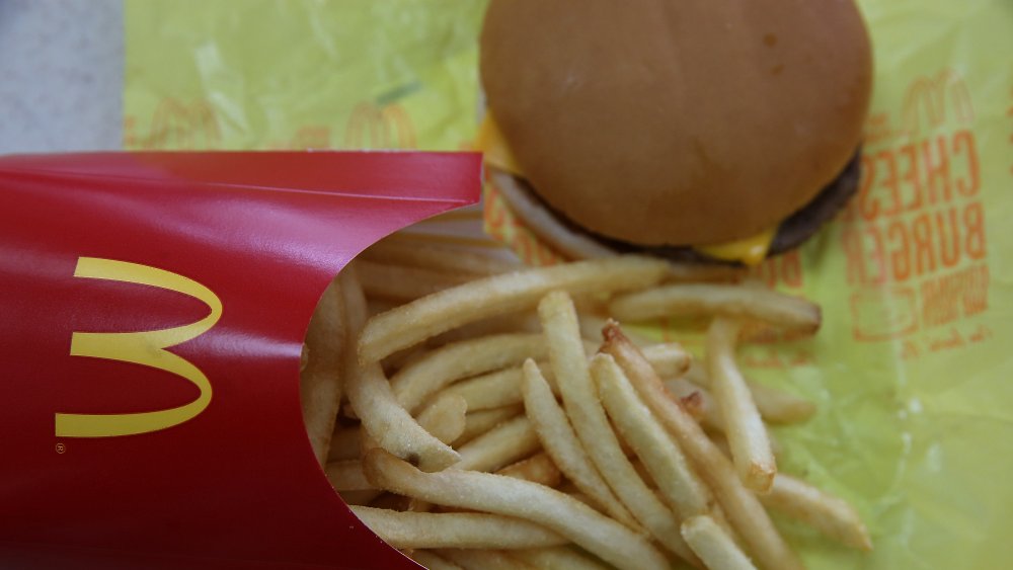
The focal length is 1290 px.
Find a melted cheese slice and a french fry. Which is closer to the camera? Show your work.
Melted cheese slice: at (719, 250), depth ≈ 34.1 cm
French fry: at (498, 301), depth ≈ 29.7 cm
Depths: 29.7 < 34.1
Closer to the camera: french fry
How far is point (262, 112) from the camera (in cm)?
36.8
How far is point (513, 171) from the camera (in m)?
0.347
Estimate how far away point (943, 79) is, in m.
0.355
